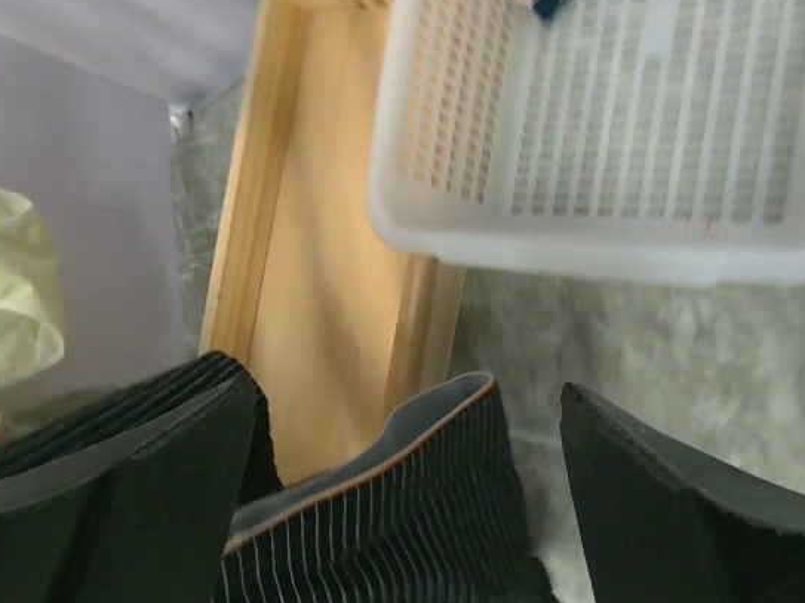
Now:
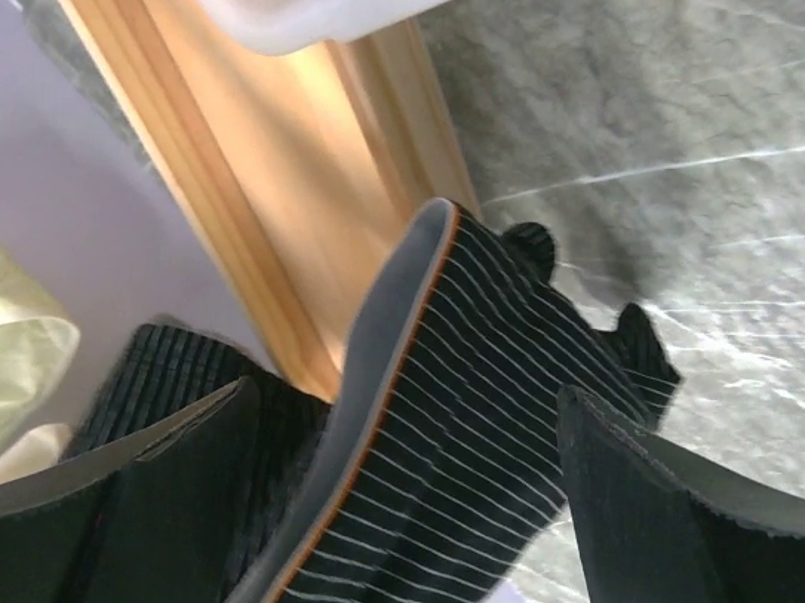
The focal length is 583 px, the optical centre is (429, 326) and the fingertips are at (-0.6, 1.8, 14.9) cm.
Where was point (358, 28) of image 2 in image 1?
[458, 258]
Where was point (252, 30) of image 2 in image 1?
[391, 228]
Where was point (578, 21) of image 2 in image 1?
[561, 335]
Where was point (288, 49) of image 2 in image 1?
[406, 248]
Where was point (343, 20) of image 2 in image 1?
[452, 250]
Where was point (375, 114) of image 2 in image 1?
[414, 320]
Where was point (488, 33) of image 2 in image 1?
[503, 315]
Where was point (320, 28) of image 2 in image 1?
[437, 247]
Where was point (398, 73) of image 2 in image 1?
[438, 305]
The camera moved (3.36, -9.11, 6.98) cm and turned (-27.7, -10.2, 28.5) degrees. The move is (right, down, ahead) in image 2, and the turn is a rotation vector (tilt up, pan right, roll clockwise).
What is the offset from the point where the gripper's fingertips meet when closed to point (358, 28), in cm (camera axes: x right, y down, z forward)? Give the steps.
Same point in image 1: (458, 258)
Lens distortion: small
Without the rotation = (458, 258) rotated by (27.7, 10.2, -28.5) degrees = (453, -102)
Parallax in y = -102 - 28 = -130 px
Pixels from centre = -102 - 326 = -428 px
Depth = (focal length * move down - pixels from centre * move ahead) / parallax = (583 * (-9.11) - (-428) * 6.98) / (-130) = (-5311.13 - (-2987.44)) / (-130) = -2323.69 / (-130) = 17.9 cm
Right of the camera = (x - centre x) * depth / focal length = (358 - 429) * 17.9 / 583 = -2.2 cm
Down from the camera = (y - centre y) * depth / focal length = (28 - 326) * 17.9 / 583 = -9.1 cm
Offset = (right, down, depth) - fingertips = (-2.2, -9.1, 17.9) - (-0.6, 1.8, 14.9) = (-1.6, -10.9, 3.0) cm
Is that point where the fingertips would close? no
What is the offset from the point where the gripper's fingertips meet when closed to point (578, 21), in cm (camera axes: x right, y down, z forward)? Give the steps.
Same point in image 1: (561, 335)
Lens distortion: small
Without the rotation = (561, 335) rotated by (27.7, 10.2, -28.5) degrees = (609, -80)
Parallax in y = -80 - 21 = -101 px
Pixels from centre = -80 - 326 = -406 px
Depth = (focal length * move down - pixels from centre * move ahead) / parallax = (583 * (-9.11) - (-406) * 6.98) / (-101) = (-5311.13 - (-2833.88)) / (-101) = -2477.25 / (-101) = 24.5 cm
Right of the camera ~ 6.4 cm
Down from the camera ~ -13.0 cm
Offset = (right, down, depth) - fingertips = (6.4, -13.0, 24.5) - (-0.6, 1.8, 14.9) = (7.0, -14.8, 9.6) cm
Is that point where the fingertips would close? no
